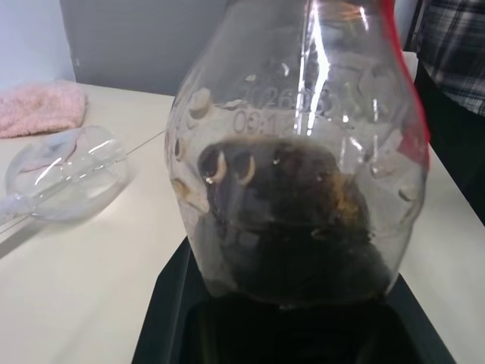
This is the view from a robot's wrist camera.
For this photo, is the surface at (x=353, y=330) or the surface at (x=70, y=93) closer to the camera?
The surface at (x=353, y=330) is closer to the camera.
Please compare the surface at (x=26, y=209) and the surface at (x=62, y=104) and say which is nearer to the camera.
It's the surface at (x=26, y=209).
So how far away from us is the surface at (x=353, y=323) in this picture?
Close to 61 mm.
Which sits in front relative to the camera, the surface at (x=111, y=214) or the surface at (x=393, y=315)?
The surface at (x=393, y=315), by the look of it.
